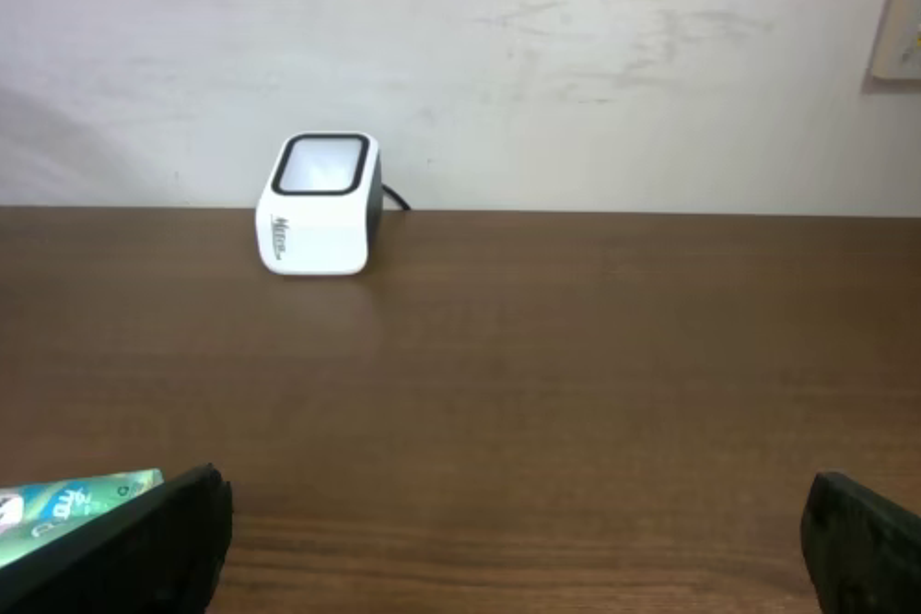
> Could you tell me how far to the left or right the scanner at (323, 203) is from the fingers?
a: left 0.16m
b: right 0.16m
a
> Could you tell me how far to the left or right the packet at (41, 515) is from the fingers?
a: right 0.21m
b: left 0.21m
b
> With 0.27m more along my pointing direction, would I still be short of the packet at (41, 515)?
a: Yes
b: No
b
> In the camera on the hand, the packet at (41, 515) is how much up or down from the gripper center line?
a: down 0.13m
b: up 0.13m
a
